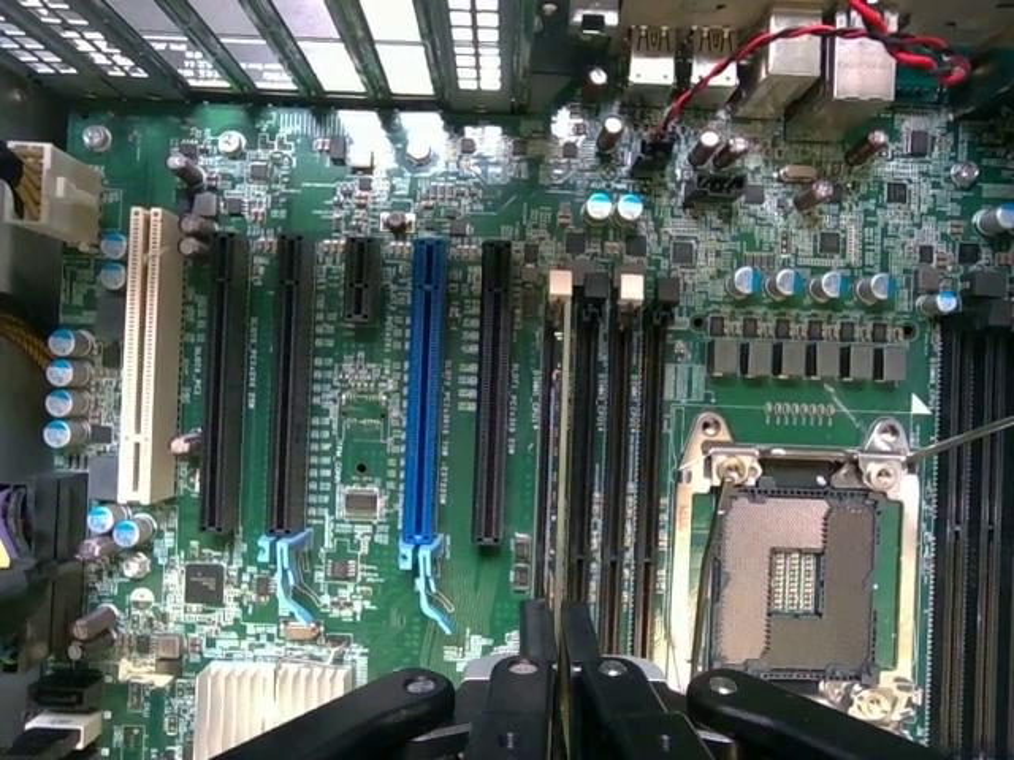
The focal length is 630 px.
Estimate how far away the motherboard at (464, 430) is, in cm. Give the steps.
Real size ≈ 27.0 cm
Endpoints: (48, 433), (935, 427)
Size in the image = √((935 - 48)² + (433 - 427)²) = 887 px
Depth = focal length × real size / size in the image = 630 × 27.0 / 887 = 19.2 cm
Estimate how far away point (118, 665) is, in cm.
19.1
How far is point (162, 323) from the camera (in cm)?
18.1
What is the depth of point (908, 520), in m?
0.192
